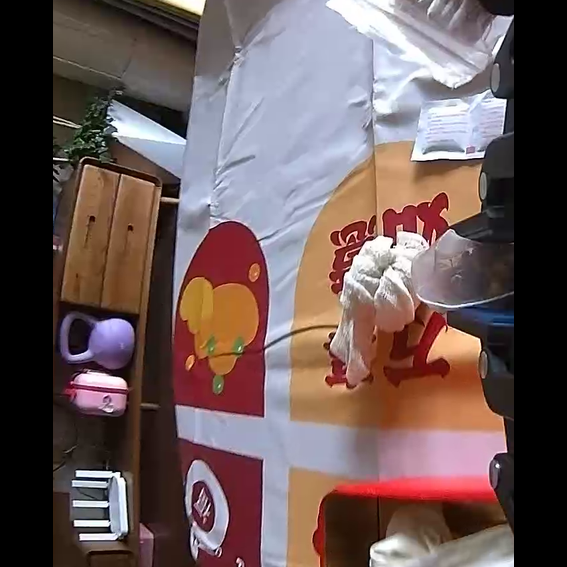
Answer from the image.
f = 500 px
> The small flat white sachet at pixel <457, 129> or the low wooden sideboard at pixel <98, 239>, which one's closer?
small flat white sachet
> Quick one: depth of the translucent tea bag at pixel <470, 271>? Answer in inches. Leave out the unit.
5.2
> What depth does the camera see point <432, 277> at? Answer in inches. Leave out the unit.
5.4
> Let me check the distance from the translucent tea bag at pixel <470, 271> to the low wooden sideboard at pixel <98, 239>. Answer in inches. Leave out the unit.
66.3
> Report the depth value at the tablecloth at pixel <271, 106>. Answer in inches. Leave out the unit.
21.5
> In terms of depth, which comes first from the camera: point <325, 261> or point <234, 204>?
point <325, 261>
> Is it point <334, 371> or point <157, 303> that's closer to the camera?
point <334, 371>
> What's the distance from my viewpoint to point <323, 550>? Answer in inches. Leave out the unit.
10.8
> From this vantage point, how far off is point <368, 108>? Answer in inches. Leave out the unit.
16.0
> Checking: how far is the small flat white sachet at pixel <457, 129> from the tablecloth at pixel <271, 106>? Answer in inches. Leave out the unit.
11.0
